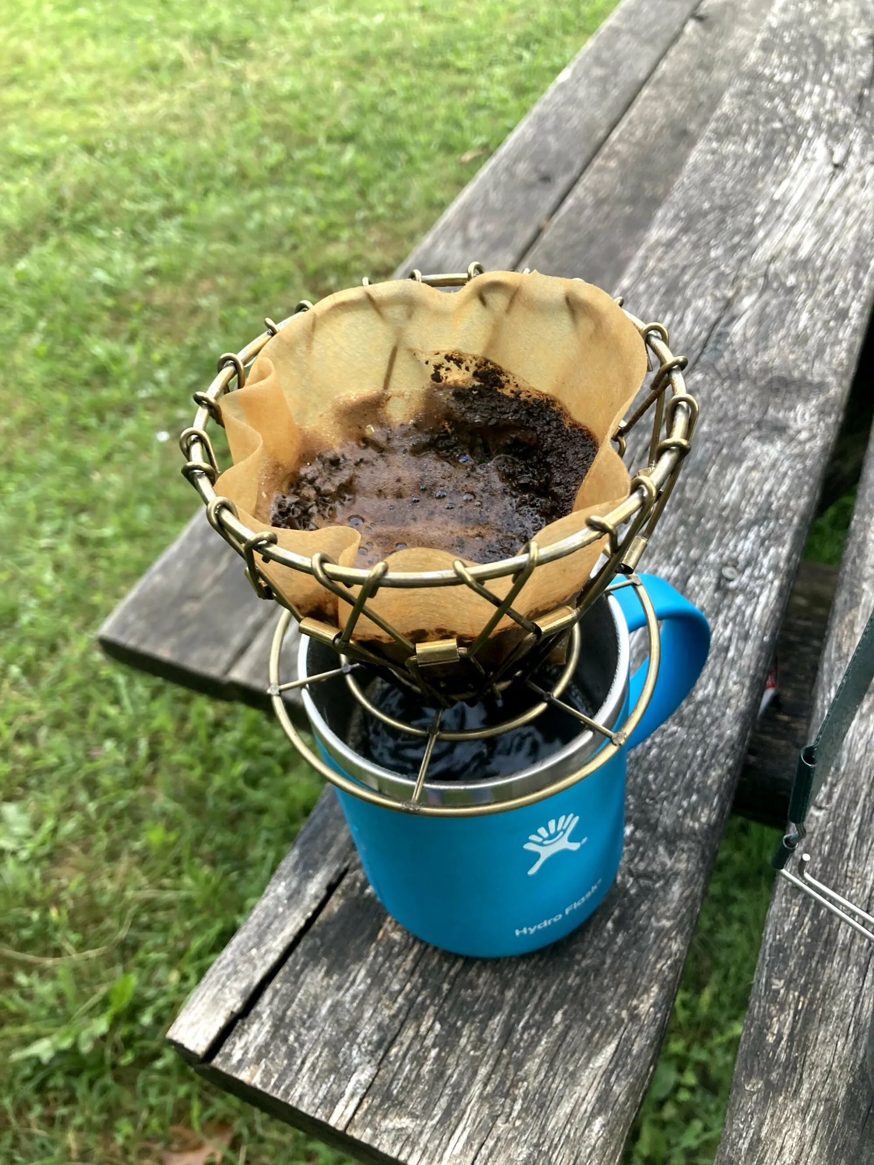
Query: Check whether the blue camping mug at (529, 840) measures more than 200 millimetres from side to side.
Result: No.
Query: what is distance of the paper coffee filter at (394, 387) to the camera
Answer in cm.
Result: 36.7 centimetres.
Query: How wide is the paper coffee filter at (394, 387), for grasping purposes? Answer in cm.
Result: 11.9 centimetres.
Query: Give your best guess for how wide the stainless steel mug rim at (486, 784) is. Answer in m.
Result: 0.072 metres.
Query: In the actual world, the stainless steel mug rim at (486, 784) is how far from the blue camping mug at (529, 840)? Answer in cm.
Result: 3.2 centimetres.
